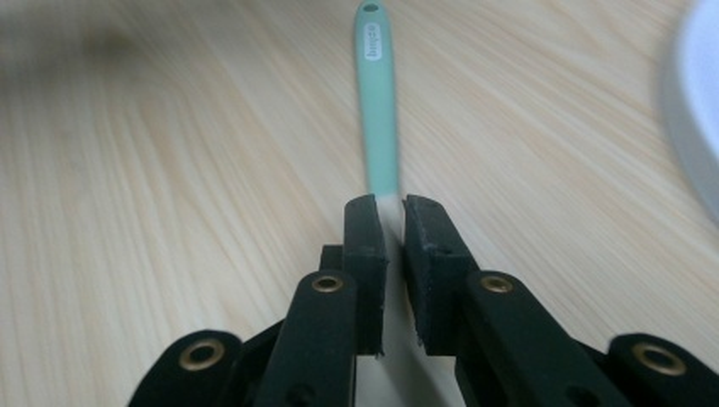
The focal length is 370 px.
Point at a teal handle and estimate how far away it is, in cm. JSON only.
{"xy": [373, 36], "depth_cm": 15.0}
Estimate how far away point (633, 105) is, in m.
0.135
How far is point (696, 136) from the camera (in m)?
0.117
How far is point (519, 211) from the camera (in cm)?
11.8
